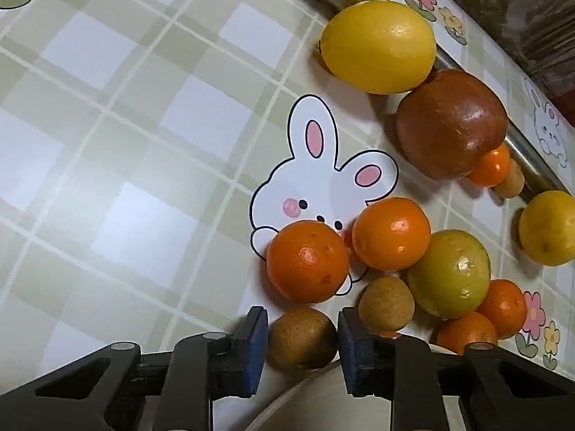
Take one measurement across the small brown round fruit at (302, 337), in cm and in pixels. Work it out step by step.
True size ≈ 2.3 cm
Edge pixels: (302, 308), (302, 369)
Size in pixels = 369 − 308 = 61 px
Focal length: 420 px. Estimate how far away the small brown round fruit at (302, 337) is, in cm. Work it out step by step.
Depth = focal length × true size / size in pixels = 420 × 2.3 / 61 = 15.8 cm
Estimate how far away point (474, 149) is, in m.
0.207
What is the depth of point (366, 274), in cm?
20.7
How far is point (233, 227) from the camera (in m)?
0.175
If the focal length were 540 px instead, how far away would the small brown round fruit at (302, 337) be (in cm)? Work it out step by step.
Depth = focal length × true size / size in pixels = 540 × 2.3 / 61 = 20.4 cm
